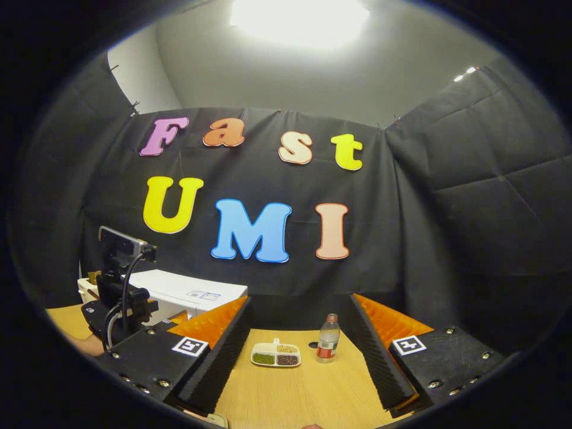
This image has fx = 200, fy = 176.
Query: In terms of depth, which comes first from the camera: point (350, 106) or point (357, 164)?
Result: Point (357, 164) is closer to the camera.
Query: In three-dimensional space, how far apart are point (431, 103) and point (294, 95)? [m]
Result: It comes to 1.843 meters.
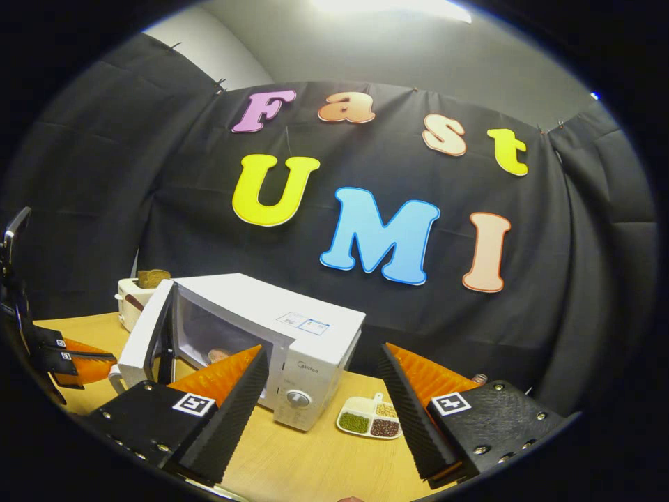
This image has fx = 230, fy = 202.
Query: In terms of depth, which comes first from the camera: point (368, 209) or point (269, 119)?
Result: Point (368, 209) is closer to the camera.
Query: In three-dimensional space, how far apart are point (269, 119) and point (320, 161)? [m]
Result: It comes to 0.400 meters.
